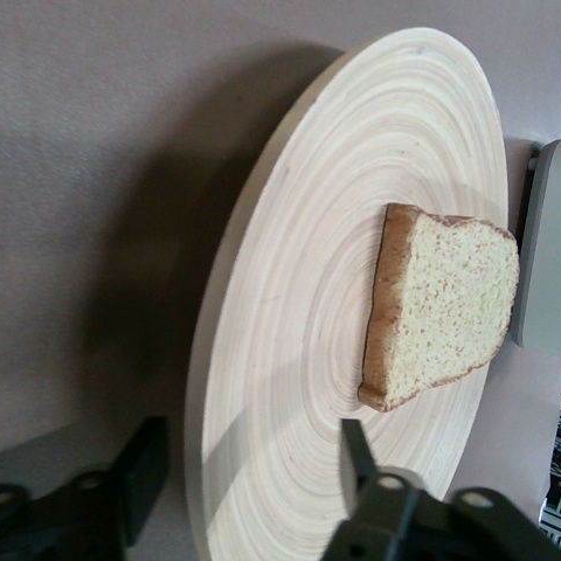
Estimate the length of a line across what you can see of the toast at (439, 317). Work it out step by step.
Real size ~ 10.9 cm
Edges: (427, 390), (456, 217)
Size in pixels = sqrt((456 - 427)**2 + (390 - 217)**2) = 175 px
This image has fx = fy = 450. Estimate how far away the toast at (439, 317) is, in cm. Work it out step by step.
Distance from the camera = focal length * real size / size in pixels = 450 * 10.9 / 175 = 28.0 cm
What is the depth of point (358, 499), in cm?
11.6
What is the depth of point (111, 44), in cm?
13.6
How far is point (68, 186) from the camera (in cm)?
13.3
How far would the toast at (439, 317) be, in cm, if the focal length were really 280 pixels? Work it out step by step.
Distance from the camera = focal length * real size / size in pixels = 280 * 10.9 / 175 = 17.4 cm
